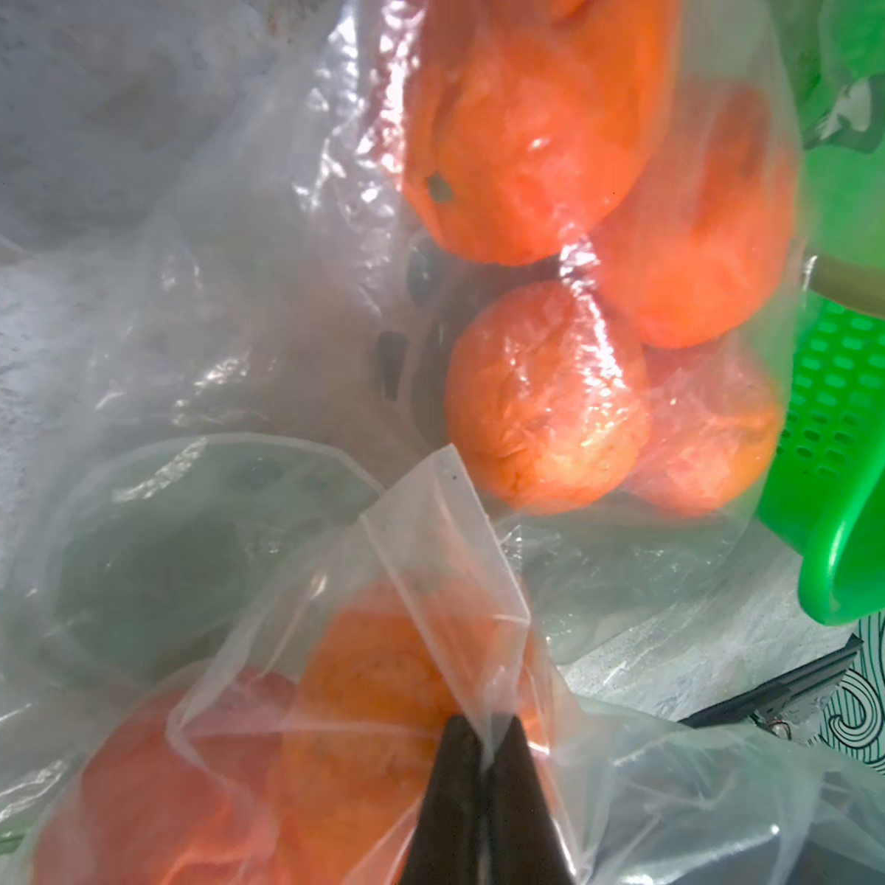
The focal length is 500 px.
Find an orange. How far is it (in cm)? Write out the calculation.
Pixel: (548, 410)
Edges: (541, 283), (551, 512)
Apparent size = √((551 − 541)² + (512 − 283)²) = 229 px
Physical size ≈ 6.5 cm
Distance from the camera = focal length × physical size / apparent size = 500 × 6.5 / 229 = 14.2 cm
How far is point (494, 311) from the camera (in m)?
0.133
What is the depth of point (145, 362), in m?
0.132
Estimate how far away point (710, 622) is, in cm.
39.4
